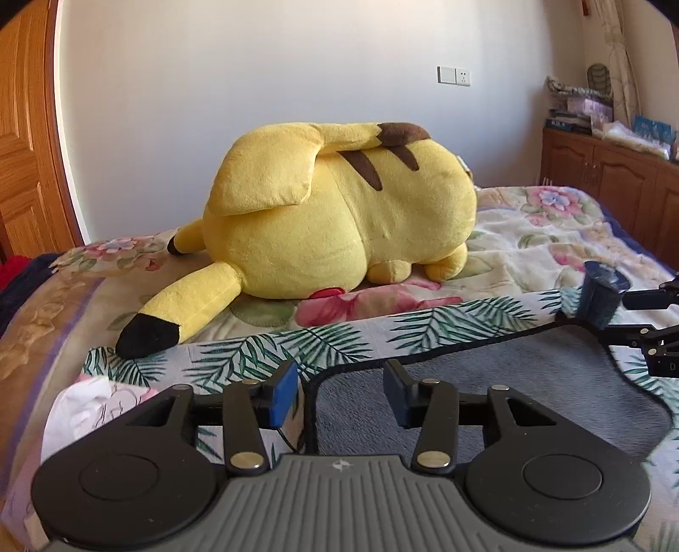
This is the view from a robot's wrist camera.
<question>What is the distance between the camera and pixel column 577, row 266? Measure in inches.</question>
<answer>17.6</answer>
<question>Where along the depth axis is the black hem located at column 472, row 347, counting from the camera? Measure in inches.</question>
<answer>10.9</answer>
